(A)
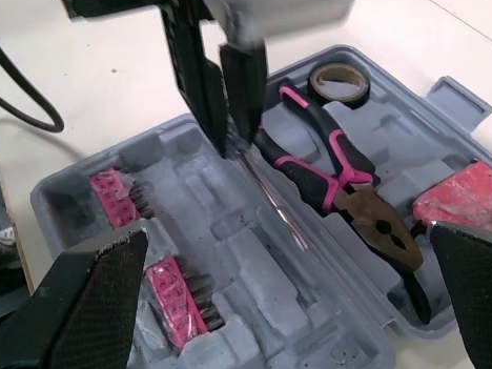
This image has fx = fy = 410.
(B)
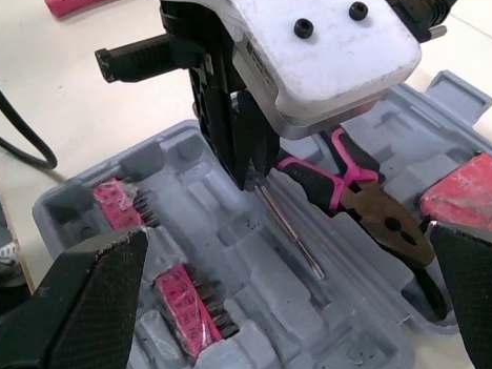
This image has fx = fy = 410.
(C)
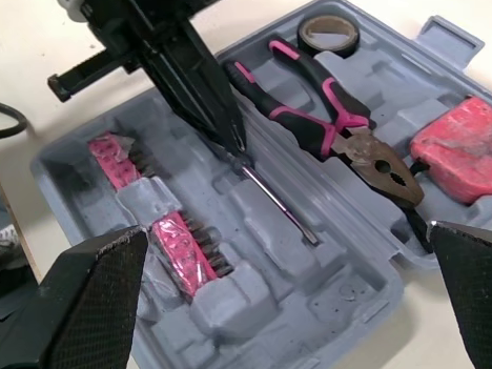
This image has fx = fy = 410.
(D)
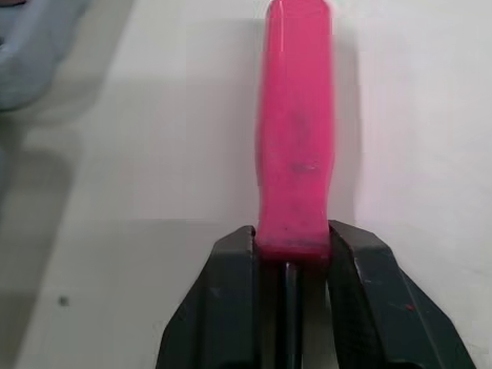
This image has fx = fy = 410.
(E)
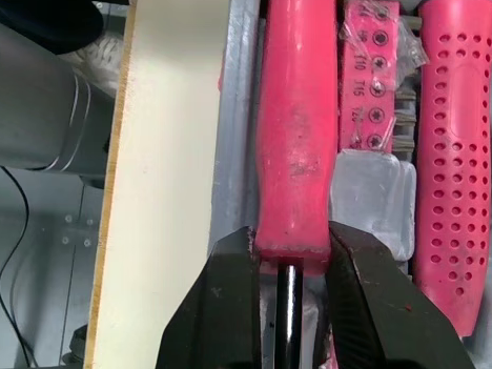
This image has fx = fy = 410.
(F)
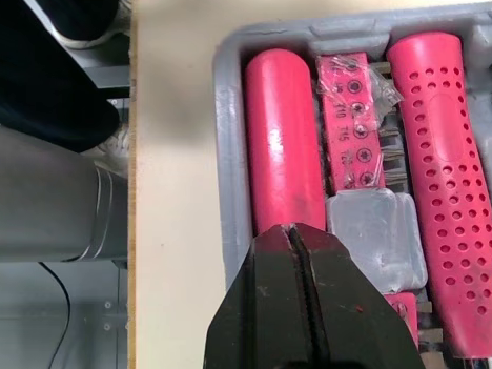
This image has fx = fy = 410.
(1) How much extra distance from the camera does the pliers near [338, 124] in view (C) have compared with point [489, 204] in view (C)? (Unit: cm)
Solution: Depth difference is 4.3 centimeters.
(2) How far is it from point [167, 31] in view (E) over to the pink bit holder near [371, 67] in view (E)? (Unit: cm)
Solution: Best guess: 6.9 centimeters.
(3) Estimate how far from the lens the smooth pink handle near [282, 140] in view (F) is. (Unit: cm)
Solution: The depth is 12.8 centimeters.
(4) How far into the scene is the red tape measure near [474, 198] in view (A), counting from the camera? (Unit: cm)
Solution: The red tape measure near [474, 198] in view (A) sits about 22.6 centimeters away.
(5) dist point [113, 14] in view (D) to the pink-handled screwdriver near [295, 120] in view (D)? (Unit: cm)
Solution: It's about 8.8 centimeters.
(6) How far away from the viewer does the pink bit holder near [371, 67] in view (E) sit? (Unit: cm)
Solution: Estimated at 12.1 centimeters.
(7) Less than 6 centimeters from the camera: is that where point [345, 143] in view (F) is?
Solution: no
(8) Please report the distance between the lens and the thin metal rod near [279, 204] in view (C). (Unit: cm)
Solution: 22.4 centimeters, roughly.
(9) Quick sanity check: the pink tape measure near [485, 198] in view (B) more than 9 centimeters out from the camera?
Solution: yes
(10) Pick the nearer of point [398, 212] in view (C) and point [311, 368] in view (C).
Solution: That would be point [311, 368] in view (C).
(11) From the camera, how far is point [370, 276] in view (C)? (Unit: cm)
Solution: Approximately 19.3 centimeters.
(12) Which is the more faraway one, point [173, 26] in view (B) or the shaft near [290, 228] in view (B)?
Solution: The shaft near [290, 228] in view (B) is the more distant one.
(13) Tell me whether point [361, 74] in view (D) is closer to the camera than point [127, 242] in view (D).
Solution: no
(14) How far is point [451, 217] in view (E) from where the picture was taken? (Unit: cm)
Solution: About 11.7 centimeters from the camera.
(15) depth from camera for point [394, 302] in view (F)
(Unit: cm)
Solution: I'd say 11.7 centimeters.
